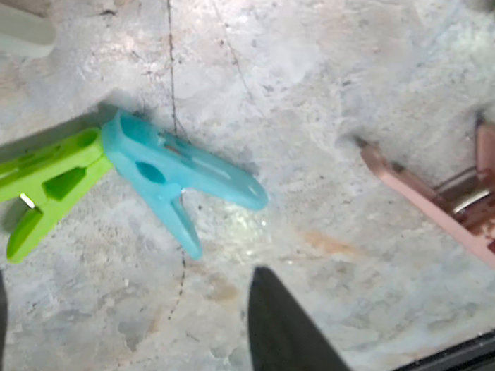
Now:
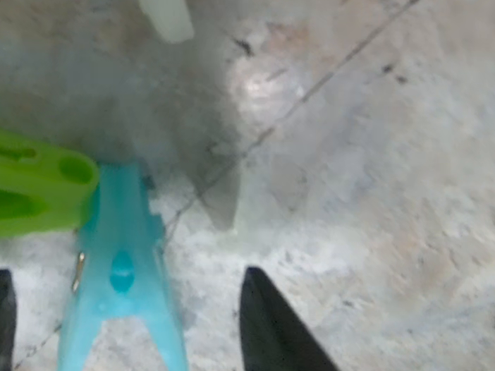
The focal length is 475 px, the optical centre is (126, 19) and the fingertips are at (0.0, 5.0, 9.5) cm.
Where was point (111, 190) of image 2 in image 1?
[108, 137]
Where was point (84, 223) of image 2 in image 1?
[111, 162]
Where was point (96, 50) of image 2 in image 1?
[43, 76]
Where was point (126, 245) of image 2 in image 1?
[139, 159]
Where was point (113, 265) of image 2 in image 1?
[142, 173]
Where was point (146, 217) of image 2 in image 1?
[137, 138]
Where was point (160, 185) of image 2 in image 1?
[146, 110]
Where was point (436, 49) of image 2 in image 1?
out of view
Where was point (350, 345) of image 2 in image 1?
[385, 106]
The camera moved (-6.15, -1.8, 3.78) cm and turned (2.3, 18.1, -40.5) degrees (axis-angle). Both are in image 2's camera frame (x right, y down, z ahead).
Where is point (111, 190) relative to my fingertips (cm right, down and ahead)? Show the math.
Match in image 1: (108, 137)
Lens distortion: small
With the camera's turn undone = (108, 137) rotated by (-2.3, -18.1, 40.5) degrees = (-127, 69)
Shift in x = -127 − 111 = -238 px
Pixels from centre = -127 − 126 = -253 px
Depth = (focal length × move right − pixels from centre × move ahead) ÷ shift = (475 × (-6.15) − (-253) × 3.78) ÷ (-238) = (-2921.25 − (-956.34)) ÷ (-238) = -1964.91 ÷ (-238) = 8.3 cm
Right of the camera ≈ -0.3 cm
Down from the camera ≈ 2.8 cm
From the fingertips = (right, down, depth) − fingertips = (-0.3, 2.8, 8.3) − (0.0, 5.0, 9.5) = (-0.3, -2.2, -1.2) cm
Between the fingers? no
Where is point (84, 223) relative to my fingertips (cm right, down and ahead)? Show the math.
Match in image 1: (111, 162)
Lens distortion: small
With the camera's turn undone = (111, 162) rotated by (-2.3, -18.1, 40.5) degrees = (-144, 92)
Shift in x = -144 − 84 = -228 px
Pixels from centre = -144 − 126 = -270 px
Depth = (focal length × move right − pixels from centre × move ahead) ÷ shift = (475 × (-6.15) − (-270) × 3.78) ÷ (-228) = (-2921.25 − (-1020.6)) ÷ (-228) = -1900.65 ÷ (-228) = 8.3 cm
Right of the camera ≈ -0.7 cm
Down from the camera ≈ 3.4 cm
From the fingertips = (right, down, depth) − fingertips = (-0.7, 3.4, 8.3) − (0.0, 5.0, 9.5) = (-0.7, -1.6, -1.2) cm
Between the fingers? no
